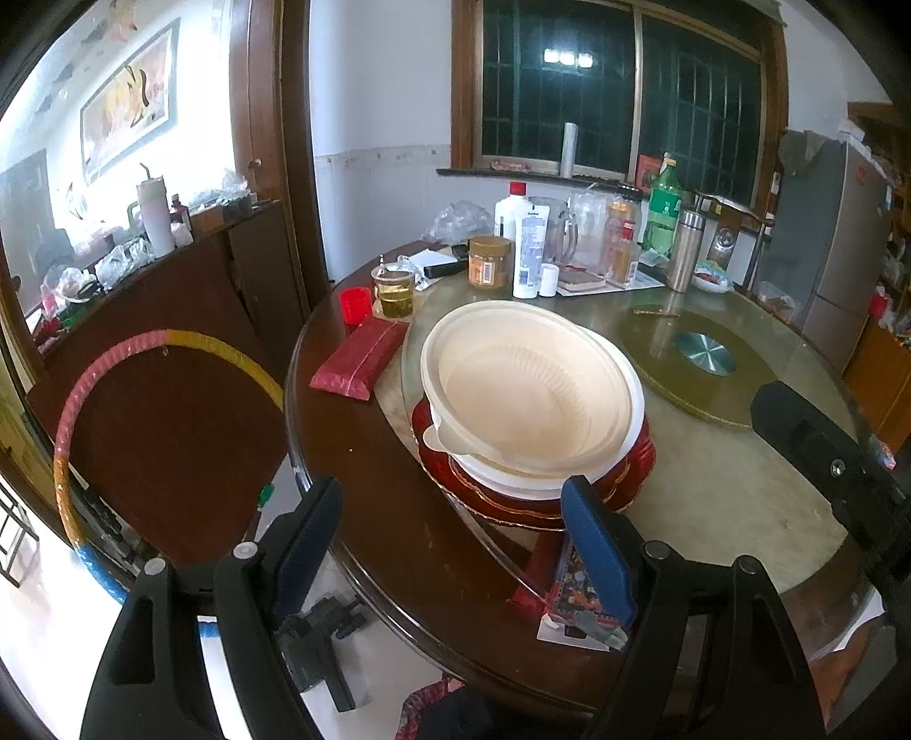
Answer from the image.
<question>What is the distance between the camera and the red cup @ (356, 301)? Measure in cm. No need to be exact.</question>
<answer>Looks like 53cm.</answer>
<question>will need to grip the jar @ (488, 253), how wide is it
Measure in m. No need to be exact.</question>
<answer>Somewhere near 0.07m.</answer>
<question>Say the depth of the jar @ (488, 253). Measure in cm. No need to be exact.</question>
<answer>53cm from the camera.</answer>
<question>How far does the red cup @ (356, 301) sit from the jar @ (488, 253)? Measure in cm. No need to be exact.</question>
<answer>approx 22cm</answer>
